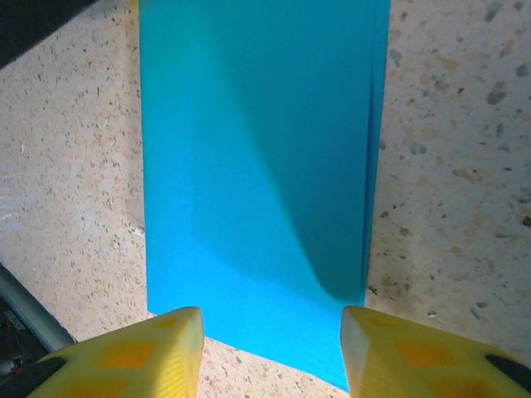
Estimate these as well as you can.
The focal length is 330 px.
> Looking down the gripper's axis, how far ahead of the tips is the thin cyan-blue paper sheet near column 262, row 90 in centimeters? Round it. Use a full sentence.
For the fingertips to be even with the thin cyan-blue paper sheet near column 262, row 90, the arm must advance 4 cm.
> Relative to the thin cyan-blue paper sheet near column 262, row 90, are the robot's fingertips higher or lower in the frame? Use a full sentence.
In the frame, the robot's fingertips appear lower than the thin cyan-blue paper sheet near column 262, row 90.
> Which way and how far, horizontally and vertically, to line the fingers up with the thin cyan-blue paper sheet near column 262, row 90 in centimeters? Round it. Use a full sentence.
Lining the jaws up with the thin cyan-blue paper sheet near column 262, row 90 requires a translation of 0 cm to the left and 6 cm up.
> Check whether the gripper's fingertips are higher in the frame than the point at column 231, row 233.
No.
